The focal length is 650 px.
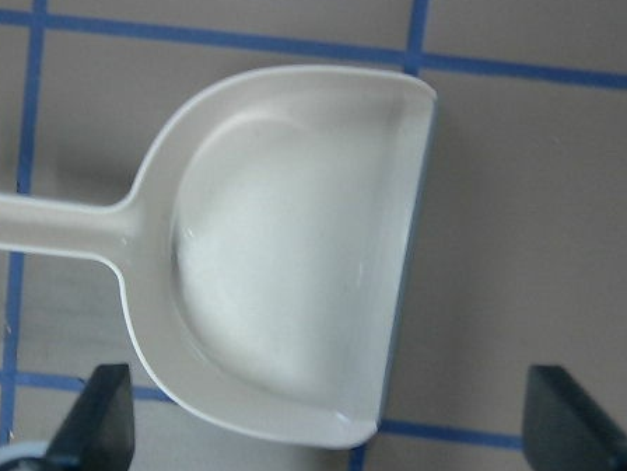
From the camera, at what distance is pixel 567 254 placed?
42.0 centimetres

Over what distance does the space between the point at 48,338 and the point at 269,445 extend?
16.1 centimetres

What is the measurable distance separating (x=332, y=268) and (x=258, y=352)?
0.073 metres

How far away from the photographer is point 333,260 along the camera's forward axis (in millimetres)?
419

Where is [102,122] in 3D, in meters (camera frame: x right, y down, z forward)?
(-0.137, -0.074, 0.415)

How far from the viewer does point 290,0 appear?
1.357 feet

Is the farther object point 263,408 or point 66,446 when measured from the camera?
point 263,408

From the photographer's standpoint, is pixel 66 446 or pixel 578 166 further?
pixel 578 166

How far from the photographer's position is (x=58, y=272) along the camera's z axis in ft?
1.362

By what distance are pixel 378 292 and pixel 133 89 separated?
0.206m

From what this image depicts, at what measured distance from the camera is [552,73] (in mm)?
415

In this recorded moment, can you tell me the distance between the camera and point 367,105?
0.417 metres

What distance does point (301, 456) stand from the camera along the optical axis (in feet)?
1.387

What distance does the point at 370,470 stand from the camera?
0.424m

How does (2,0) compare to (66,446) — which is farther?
(2,0)

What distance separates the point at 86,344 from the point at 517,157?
0.992 feet

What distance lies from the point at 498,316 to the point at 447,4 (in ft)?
0.655

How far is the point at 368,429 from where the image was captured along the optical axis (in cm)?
42.3

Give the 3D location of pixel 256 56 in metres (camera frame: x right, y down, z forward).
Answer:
(-0.037, -0.115, 0.416)

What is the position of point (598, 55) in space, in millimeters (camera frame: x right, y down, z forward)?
(178, -113, 416)

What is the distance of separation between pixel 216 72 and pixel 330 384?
0.216 metres
